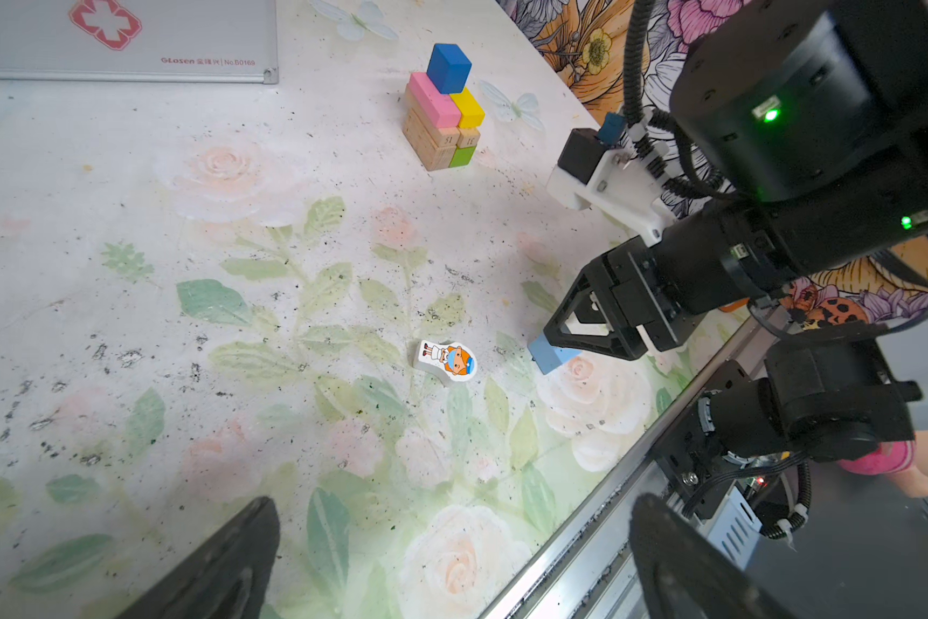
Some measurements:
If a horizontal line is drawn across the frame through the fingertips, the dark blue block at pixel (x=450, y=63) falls above it.
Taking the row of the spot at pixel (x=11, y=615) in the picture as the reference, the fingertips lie above it.
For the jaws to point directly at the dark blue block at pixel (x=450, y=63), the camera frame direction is up.
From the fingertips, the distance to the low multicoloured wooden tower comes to 360 mm.
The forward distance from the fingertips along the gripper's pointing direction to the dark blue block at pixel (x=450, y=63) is 358 mm.
